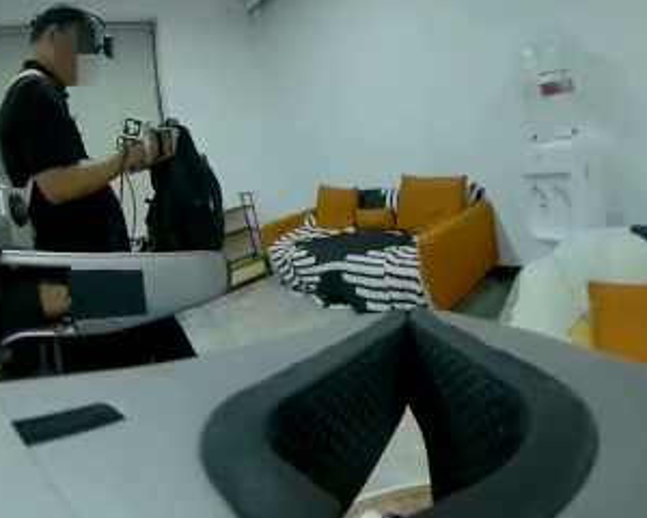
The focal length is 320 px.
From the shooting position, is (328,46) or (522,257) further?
(328,46)

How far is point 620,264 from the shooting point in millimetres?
965

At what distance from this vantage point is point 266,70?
305.9 cm

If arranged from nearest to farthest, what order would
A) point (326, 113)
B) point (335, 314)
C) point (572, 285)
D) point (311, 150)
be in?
point (572, 285)
point (335, 314)
point (326, 113)
point (311, 150)

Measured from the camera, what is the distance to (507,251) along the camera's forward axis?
5.923 feet

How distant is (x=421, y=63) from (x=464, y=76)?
331 millimetres

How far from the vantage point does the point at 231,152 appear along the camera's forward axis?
3.104m

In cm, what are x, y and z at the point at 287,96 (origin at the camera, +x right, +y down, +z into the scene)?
(-40.0, -151.8, 290.7)

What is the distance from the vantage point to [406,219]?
208.6 cm

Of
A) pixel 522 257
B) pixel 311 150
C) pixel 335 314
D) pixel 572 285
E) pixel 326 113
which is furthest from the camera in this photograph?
pixel 311 150

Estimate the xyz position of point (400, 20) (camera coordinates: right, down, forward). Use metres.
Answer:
(0.443, -1.535, 1.697)

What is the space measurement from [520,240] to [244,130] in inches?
105.75

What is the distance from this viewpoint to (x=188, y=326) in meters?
2.541

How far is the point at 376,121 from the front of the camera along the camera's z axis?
7.192 feet

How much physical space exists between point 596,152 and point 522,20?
0.807 metres

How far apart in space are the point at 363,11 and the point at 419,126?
0.985 meters

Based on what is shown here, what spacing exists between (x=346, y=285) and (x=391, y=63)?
4.902ft

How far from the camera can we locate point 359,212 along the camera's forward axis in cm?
245.7

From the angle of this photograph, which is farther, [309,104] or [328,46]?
[309,104]

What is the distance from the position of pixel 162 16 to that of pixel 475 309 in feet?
11.432

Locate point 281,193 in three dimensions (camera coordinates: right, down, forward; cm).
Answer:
(-44.9, -66.4, 342.8)

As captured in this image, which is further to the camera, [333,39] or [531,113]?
[333,39]

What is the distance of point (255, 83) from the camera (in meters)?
3.068
